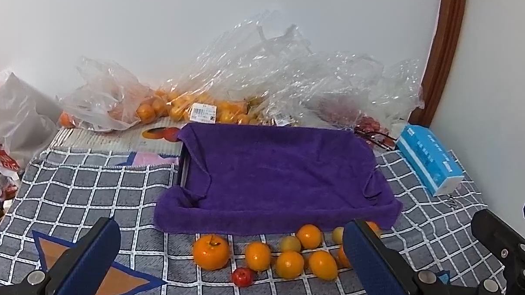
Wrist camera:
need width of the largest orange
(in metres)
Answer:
0.043
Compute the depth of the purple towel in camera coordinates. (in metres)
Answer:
0.428
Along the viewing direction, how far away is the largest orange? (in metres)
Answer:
0.280
